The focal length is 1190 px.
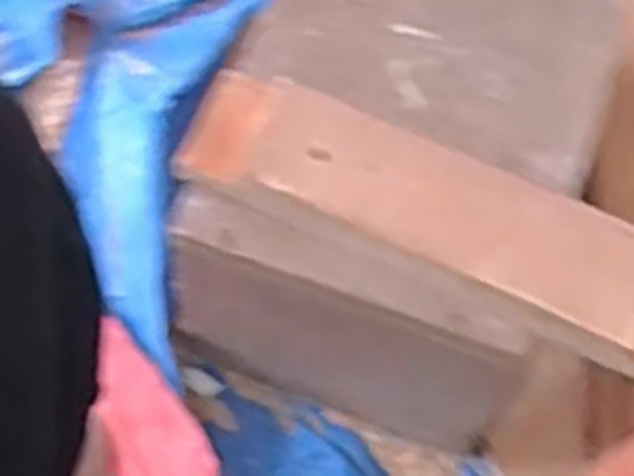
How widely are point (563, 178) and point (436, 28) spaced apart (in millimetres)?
112

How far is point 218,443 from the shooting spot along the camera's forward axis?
2.630ft

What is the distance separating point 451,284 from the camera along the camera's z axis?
2.020 feet

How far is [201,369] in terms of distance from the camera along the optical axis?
0.813 m

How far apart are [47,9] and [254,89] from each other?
33.5 cm

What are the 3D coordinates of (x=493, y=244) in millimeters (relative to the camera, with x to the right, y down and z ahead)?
(89, 3, 610)

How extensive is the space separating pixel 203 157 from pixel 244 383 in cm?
23.2

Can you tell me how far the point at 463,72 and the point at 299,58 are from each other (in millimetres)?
94

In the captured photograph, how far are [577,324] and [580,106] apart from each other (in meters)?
0.147

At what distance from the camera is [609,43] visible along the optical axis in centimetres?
70.3

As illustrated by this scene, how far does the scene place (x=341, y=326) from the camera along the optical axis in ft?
2.241

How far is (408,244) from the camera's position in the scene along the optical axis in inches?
24.25

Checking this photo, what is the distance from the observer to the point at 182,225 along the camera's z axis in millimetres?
648

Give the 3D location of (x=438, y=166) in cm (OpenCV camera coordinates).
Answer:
(6.2, -3.7, 61.7)

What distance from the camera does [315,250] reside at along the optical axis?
0.624m

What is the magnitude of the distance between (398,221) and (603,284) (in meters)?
0.105

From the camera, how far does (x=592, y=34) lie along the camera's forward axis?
27.64 inches

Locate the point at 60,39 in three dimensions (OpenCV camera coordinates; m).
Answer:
(-0.197, -0.153, 0.898)
